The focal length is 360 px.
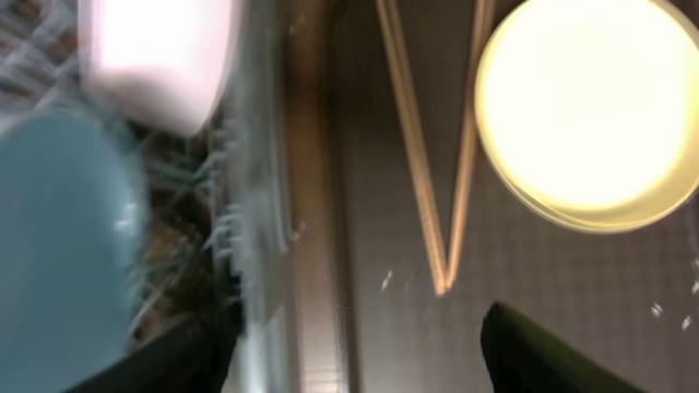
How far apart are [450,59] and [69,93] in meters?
0.273

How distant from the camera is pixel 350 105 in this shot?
10.52 inches

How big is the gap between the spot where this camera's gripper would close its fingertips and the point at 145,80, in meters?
0.140

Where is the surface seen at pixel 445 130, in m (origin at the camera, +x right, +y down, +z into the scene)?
(0.070, -0.051, 0.270)

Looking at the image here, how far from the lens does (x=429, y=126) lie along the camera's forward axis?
0.269 metres

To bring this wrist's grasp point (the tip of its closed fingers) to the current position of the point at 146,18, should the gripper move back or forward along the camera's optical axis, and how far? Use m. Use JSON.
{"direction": "forward", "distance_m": 0.049}

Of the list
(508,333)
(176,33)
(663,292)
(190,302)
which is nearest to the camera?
(508,333)

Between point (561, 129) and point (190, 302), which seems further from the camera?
point (561, 129)

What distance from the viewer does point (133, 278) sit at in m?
0.171

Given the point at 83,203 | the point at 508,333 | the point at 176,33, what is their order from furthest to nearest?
the point at 83,203, the point at 176,33, the point at 508,333

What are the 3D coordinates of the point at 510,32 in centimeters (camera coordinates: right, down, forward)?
(12.3, -12.8, 27.4)

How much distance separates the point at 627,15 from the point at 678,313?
0.768ft

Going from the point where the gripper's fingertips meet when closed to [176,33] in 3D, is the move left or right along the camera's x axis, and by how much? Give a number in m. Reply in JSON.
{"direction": "left", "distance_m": 0.074}

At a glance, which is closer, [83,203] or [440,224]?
[83,203]

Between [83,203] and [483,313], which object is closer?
[83,203]

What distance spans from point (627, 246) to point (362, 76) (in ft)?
0.795

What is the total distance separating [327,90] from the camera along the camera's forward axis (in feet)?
0.876

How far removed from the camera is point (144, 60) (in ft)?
0.497

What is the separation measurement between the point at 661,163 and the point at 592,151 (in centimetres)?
5.2

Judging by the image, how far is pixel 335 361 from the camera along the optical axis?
25.1cm

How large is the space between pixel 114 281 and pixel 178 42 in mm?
116

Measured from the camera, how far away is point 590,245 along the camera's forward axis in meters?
0.269

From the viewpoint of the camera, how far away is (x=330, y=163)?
0.263 metres

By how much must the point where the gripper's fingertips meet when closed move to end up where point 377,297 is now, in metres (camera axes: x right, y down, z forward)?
(0.019, 0.039, 0.161)

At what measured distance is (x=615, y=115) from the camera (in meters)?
0.278

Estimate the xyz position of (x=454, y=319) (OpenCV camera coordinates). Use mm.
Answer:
(75, 89, 258)

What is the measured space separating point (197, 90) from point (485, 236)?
0.703ft
